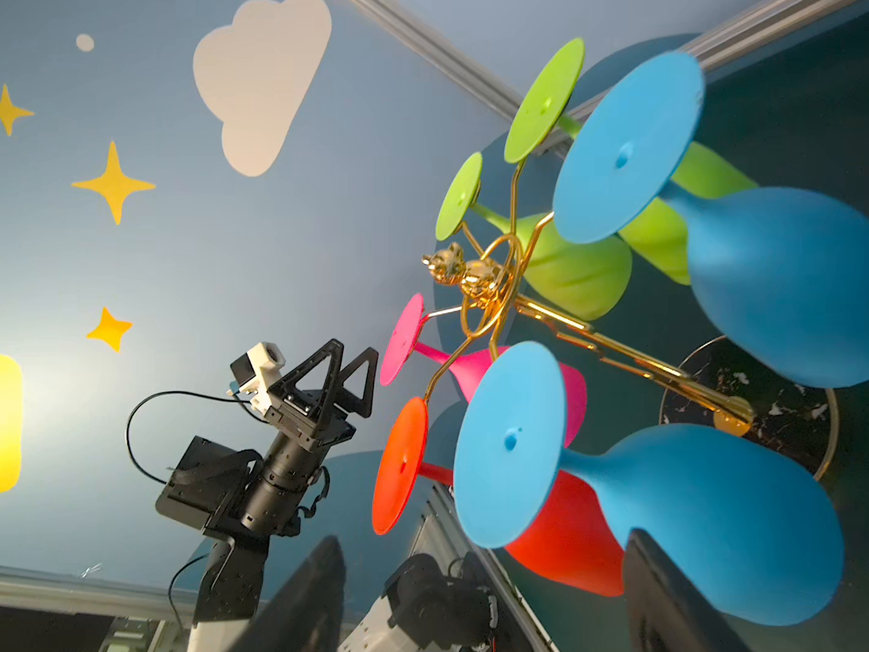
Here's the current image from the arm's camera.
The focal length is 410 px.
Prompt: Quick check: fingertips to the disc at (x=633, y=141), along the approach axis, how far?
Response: around 0.12 meters

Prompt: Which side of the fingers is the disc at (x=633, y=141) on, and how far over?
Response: 0.07 meters to the right

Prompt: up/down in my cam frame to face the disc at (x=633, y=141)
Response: up

